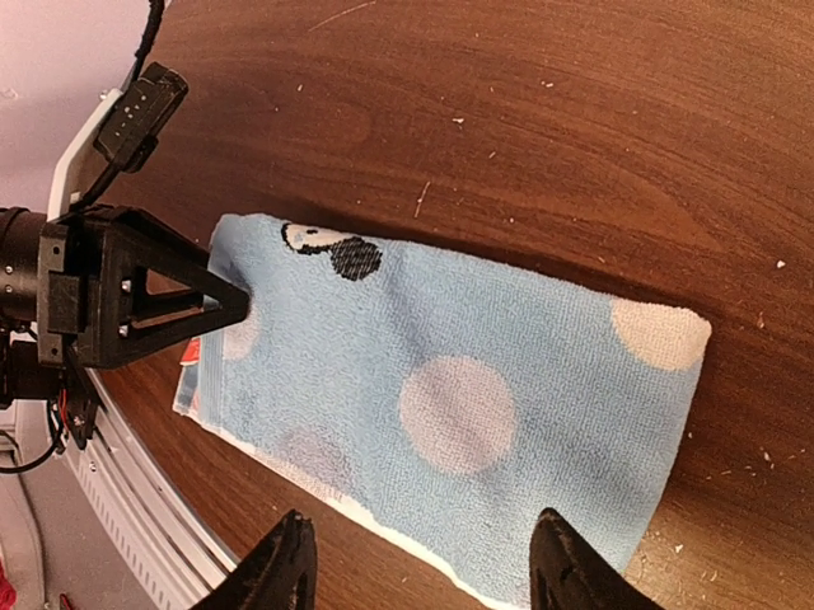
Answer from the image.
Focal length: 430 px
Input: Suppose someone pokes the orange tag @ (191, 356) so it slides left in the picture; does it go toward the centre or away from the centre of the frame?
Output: away from the centre
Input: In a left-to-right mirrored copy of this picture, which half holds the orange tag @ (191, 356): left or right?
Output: right
